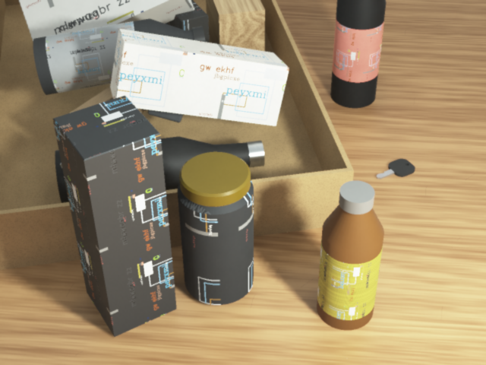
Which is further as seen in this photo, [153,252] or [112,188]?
[153,252]

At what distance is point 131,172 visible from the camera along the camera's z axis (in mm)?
658

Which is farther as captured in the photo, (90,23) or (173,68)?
(90,23)

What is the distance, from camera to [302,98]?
100.7 cm

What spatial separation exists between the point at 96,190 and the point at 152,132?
0.065m

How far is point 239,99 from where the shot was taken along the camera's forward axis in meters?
0.900

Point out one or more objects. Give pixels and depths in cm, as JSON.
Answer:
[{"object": "jar", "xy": [216, 227], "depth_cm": 71.8}, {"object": "box", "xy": [118, 211], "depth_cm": 67.4}]

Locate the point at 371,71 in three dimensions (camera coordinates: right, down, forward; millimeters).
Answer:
(164, -142, 1022)

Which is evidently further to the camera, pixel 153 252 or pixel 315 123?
pixel 315 123

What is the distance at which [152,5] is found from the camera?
102.7 cm

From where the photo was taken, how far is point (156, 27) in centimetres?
95.8

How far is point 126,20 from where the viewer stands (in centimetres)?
103.2

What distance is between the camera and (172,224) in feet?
2.737

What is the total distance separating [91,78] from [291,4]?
1.440ft

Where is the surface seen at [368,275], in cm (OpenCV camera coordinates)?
(11.3, 8.4, 72.2)

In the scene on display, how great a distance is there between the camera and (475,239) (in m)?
0.859

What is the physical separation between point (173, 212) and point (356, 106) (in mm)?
341

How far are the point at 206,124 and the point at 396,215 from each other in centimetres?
27.7
